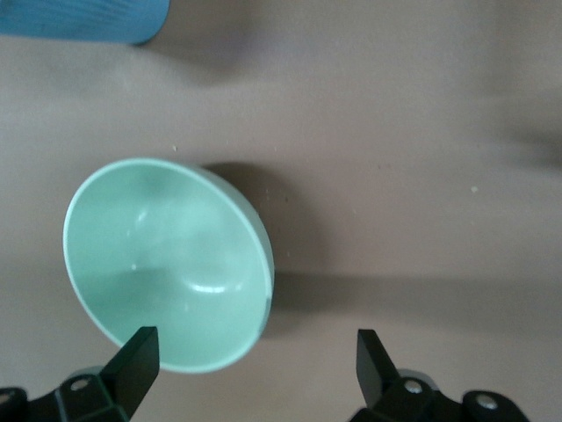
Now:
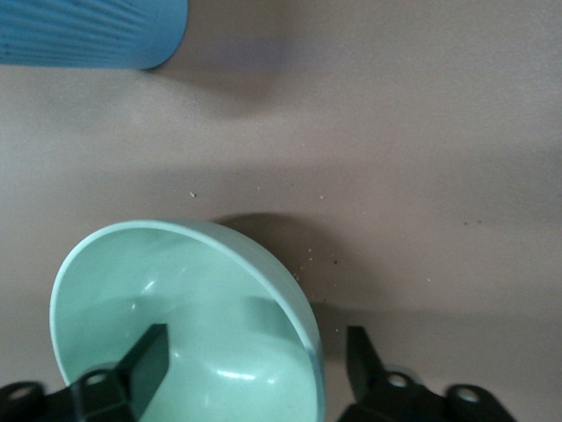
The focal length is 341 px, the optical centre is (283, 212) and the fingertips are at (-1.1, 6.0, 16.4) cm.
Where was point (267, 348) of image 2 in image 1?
[234, 264]
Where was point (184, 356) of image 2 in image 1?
[170, 275]
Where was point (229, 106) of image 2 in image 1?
[203, 76]
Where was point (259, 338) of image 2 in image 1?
[228, 256]
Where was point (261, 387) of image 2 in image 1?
[229, 294]
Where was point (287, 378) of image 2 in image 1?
[249, 285]
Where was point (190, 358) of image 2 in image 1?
[174, 276]
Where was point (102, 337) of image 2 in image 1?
[104, 258]
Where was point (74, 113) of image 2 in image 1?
[72, 79]
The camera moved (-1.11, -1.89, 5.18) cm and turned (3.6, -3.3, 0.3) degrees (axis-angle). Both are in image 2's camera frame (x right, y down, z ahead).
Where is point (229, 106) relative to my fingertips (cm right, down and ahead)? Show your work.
Same point in image 1: (203, 76)
Lens distortion: small
Without the rotation = (203, 76) rotated by (-3.6, 3.3, -0.3) degrees = (224, 102)
Parallax in x = 224 - 229 = -5 px, too small to triangulate
Depth by eye: about 16.7 cm
Right of the camera = (x - centre x) * depth / focal length = (229 - 283) * 16.7 / 341 = -2.6 cm
Down from the camera = (y - centre y) * depth / focal length = (106 - 212) * 16.7 / 341 = -5.2 cm
Offset = (right, down, depth) - fingertips = (-2.6, -5.2, 16.7) - (-1.1, 6.0, 16.4) = (-1.5, -11.2, 0.3) cm
Between the fingers? no
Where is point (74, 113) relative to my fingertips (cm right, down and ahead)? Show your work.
Same point in image 1: (72, 79)
Lens distortion: small
Without the rotation = (72, 79) rotated by (-3.6, 3.3, -0.3) degrees = (102, 108)
Parallax in x = 102 - 74 = 28 px
Pixels from centre = 102 - 283 = -181 px
Depth = (focal length * move right - pixels from centre * move ahead) / parallax = (341 * (-1.11) - (-181) * 5.18) / 28 = (-378.51 - (-937.58)) / 28 = 559.07 / 28 = 20.0 cm
Right of the camera = (x - centre x) * depth / focal length = (74 - 283) * 20.0 / 341 = -12.3 cm
Down from the camera = (y - centre y) * depth / focal length = (113 - 212) * 20.0 / 341 = -5.8 cm
Offset = (right, down, depth) - fingertips = (-12.3, -5.8, 20.0) - (-1.1, 6.0, 16.4) = (-11.2, -11.8, 3.6) cm
Between the fingers? no
